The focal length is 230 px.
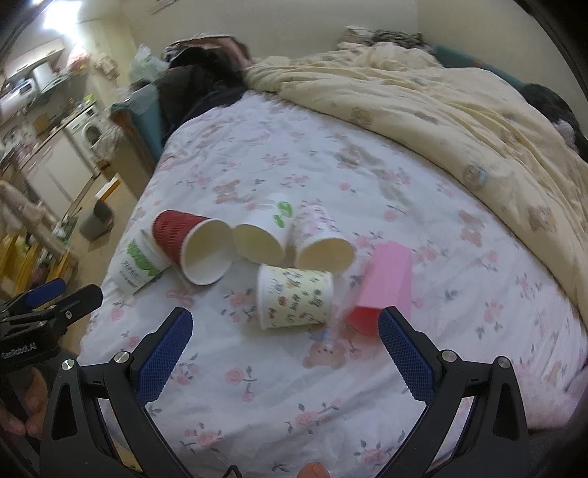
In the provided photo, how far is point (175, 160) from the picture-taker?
49.4 centimetres

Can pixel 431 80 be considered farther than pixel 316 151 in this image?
Yes

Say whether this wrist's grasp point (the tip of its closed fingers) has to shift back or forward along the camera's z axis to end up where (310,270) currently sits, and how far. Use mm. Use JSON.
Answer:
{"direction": "forward", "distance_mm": 99}

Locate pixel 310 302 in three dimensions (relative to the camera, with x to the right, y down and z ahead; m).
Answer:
(0.024, 0.054, 0.205)

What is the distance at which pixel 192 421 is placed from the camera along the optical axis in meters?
0.173

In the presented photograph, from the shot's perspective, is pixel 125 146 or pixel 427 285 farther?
pixel 125 146

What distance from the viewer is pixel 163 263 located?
285 mm

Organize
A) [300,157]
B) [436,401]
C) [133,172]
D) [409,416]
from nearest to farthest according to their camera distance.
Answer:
[436,401], [409,416], [300,157], [133,172]

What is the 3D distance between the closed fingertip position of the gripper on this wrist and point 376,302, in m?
0.103

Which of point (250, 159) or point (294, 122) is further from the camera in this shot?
point (294, 122)

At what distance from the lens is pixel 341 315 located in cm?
24.0

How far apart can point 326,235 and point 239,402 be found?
201 mm

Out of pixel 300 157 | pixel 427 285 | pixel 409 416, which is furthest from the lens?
pixel 300 157

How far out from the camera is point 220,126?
0.567 m

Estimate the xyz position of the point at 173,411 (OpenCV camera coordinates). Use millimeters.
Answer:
(-125, 189, 180)

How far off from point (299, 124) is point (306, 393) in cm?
56.4

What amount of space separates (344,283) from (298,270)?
7.0 cm

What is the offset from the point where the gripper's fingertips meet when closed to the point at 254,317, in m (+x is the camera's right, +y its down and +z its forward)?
(-0.038, 0.051, 0.130)

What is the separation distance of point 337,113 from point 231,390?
595 millimetres

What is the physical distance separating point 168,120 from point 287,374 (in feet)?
2.345

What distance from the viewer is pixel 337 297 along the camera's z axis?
25.5cm

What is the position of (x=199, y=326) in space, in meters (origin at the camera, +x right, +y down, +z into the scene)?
(-0.107, 0.102, 0.256)

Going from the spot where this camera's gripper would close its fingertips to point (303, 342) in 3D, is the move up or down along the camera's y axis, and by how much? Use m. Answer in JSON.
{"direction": "down", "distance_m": 0.069}

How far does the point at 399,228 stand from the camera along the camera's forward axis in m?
0.296

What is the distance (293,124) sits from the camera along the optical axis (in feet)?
1.715

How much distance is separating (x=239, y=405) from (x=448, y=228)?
0.358 m

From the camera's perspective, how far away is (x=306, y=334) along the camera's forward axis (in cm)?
23.2
